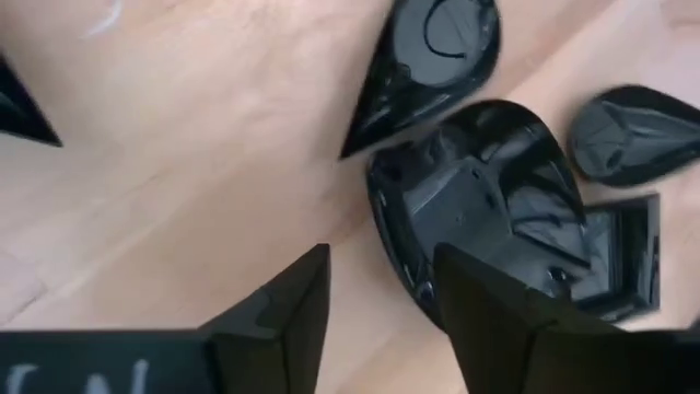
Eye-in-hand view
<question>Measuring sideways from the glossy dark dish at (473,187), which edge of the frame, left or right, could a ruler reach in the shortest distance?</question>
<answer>right</answer>
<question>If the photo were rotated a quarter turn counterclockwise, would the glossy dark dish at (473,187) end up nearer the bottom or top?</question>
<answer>top</answer>
